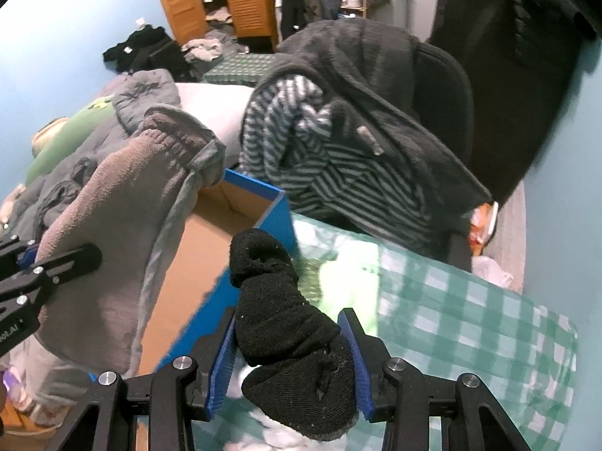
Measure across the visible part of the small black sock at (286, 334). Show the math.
Physical size ≈ 4.0 cm
Edge pixels: (237, 340), (339, 328)
Size in pixels = √((339 − 237)² + (340 − 328)²) = 103 px
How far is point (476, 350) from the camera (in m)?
0.259
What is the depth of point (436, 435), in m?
0.218
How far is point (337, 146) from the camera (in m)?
0.505
